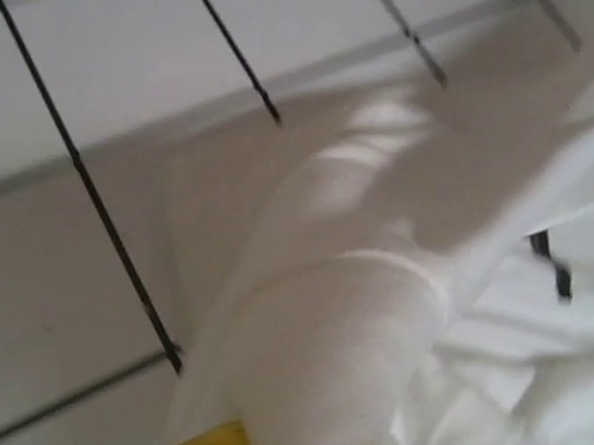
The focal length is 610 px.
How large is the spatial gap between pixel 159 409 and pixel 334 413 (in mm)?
173

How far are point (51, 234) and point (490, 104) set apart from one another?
0.238 metres

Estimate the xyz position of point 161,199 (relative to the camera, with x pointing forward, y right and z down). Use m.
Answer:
(0.277, -0.063, -0.011)

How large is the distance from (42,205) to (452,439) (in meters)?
0.203

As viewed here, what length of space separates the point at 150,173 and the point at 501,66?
213 mm

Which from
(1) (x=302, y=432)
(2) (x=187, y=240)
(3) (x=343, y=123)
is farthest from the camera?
(3) (x=343, y=123)

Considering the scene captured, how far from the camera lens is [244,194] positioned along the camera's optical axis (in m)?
0.287

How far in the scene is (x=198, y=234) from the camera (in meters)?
0.274

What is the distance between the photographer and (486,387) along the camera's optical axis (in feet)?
0.894

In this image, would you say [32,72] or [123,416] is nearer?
[123,416]

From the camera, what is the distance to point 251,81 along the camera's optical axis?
1.036 ft

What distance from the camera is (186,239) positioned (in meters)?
0.272

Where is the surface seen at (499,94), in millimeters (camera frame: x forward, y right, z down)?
(347, 112, -71)

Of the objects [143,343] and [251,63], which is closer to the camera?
[143,343]

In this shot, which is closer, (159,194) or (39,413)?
(39,413)

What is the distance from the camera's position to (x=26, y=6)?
0.983 ft

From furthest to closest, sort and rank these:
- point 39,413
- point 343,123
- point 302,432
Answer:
point 343,123
point 39,413
point 302,432

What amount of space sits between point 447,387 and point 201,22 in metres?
0.220

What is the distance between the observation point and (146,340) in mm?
250

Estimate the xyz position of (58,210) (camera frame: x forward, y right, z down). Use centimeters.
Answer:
(26.3, -10.6, -0.6)

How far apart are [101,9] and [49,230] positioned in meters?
0.125

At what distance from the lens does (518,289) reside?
299 mm

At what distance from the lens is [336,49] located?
336mm
